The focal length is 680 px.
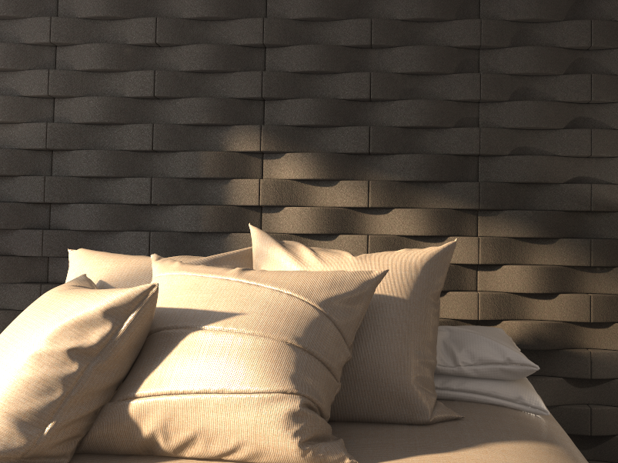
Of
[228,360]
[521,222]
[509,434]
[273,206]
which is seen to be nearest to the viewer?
[228,360]

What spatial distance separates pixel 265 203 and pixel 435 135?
2.19ft

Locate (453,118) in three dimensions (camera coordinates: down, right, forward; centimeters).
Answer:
(-41, 53, 242)

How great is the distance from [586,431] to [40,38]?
8.06ft

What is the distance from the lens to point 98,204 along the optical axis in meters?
2.58

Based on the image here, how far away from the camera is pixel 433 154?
241 centimetres

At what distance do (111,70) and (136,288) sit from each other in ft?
4.49

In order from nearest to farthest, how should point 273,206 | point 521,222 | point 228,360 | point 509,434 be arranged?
point 228,360 → point 509,434 → point 521,222 → point 273,206

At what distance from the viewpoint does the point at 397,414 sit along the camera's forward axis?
1.70 metres

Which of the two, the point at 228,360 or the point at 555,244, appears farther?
the point at 555,244

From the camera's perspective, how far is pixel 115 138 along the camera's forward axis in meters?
2.61

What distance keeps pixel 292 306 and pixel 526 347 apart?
1.16m

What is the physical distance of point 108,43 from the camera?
258 centimetres

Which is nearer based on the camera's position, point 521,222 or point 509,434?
point 509,434

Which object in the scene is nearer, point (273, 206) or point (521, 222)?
point (521, 222)

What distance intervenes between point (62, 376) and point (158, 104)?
139cm

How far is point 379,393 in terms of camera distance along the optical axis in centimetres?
171

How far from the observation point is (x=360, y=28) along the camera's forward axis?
2454mm

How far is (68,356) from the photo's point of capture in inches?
57.4

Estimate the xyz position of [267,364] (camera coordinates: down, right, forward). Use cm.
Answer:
(28, -9, 146)

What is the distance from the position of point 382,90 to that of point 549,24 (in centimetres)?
67

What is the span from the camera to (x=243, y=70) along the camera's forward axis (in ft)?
8.32

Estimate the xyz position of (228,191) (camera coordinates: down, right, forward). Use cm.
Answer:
(-15, -29, 254)
